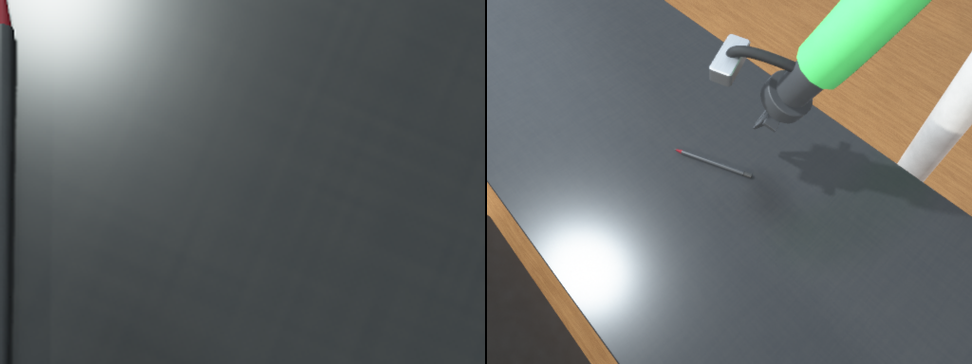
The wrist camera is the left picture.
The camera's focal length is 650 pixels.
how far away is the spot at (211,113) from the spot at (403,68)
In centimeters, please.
~6.3 cm

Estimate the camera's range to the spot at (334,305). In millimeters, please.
Estimated at 200 mm.

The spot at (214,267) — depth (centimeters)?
Maybe 19.5 cm.

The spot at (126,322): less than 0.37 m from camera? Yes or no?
Yes.

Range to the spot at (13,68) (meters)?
0.189 m from the camera.

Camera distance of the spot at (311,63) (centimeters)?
Approximately 21.2 cm.

